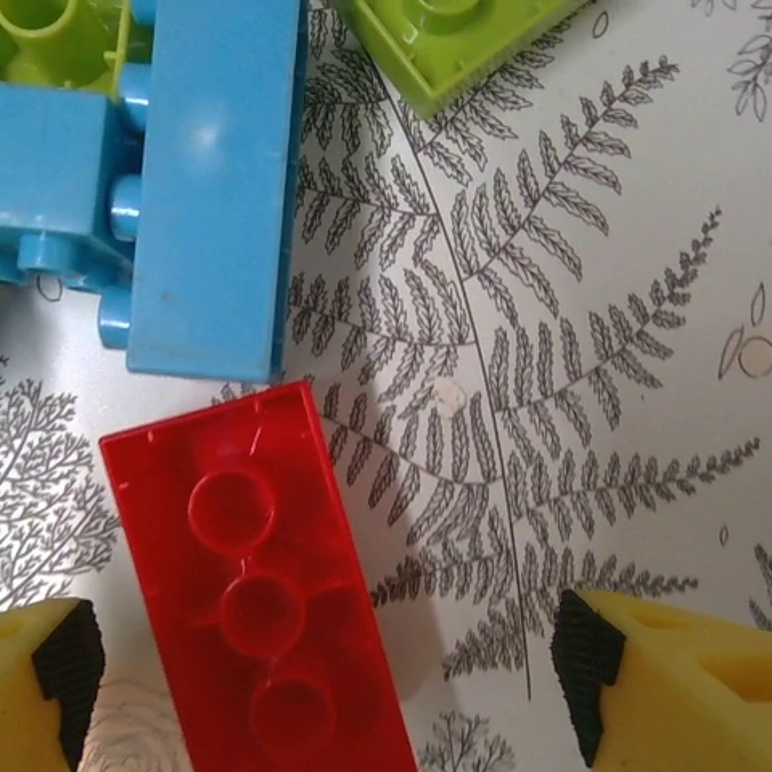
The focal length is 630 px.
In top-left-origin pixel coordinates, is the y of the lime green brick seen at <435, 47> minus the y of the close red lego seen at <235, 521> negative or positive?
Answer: Negative
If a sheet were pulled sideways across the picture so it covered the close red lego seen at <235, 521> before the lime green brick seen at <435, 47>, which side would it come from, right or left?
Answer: Left
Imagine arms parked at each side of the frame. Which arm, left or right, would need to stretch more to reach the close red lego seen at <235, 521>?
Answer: Right
